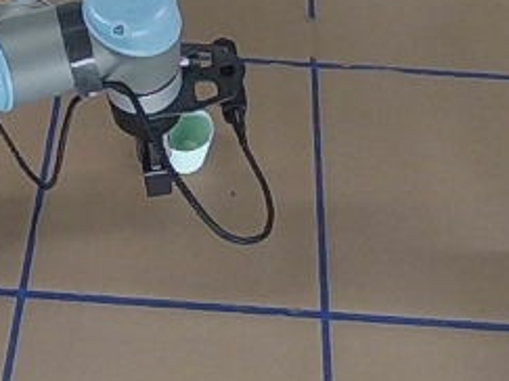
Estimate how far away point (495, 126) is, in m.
1.18
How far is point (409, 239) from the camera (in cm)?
106.8
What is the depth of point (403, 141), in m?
1.16
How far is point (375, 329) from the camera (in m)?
1.00
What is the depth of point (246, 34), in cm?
127.1
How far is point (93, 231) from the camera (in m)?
1.07
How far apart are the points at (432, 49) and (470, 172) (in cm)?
22.8
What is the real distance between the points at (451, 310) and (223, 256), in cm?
30.4
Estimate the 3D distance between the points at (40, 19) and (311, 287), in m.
0.59
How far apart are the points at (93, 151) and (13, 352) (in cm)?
30.4
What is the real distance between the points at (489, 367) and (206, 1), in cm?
69.0
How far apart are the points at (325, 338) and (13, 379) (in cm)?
39.7
